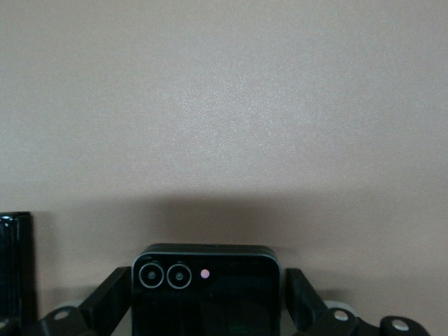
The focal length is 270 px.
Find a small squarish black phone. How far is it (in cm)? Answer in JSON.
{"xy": [194, 290], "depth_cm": 12.7}
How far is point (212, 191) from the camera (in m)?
0.141
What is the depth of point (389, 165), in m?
0.139
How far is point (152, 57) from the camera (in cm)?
13.9
